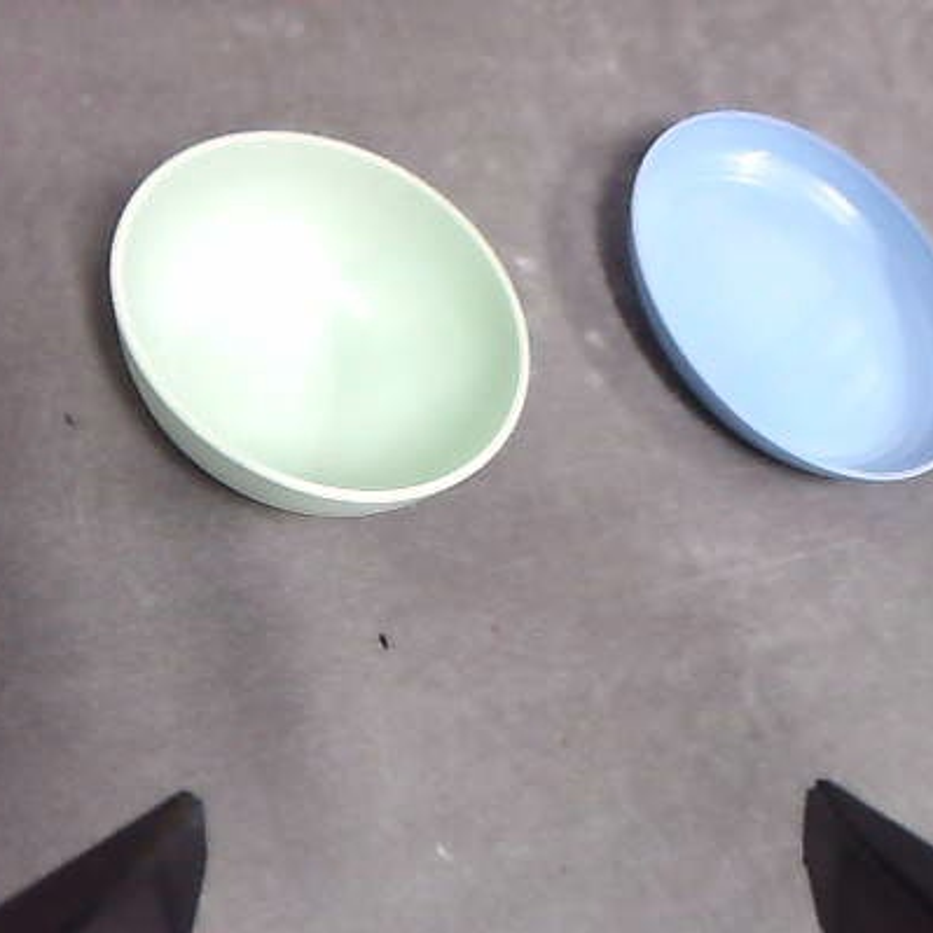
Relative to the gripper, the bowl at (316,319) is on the left.
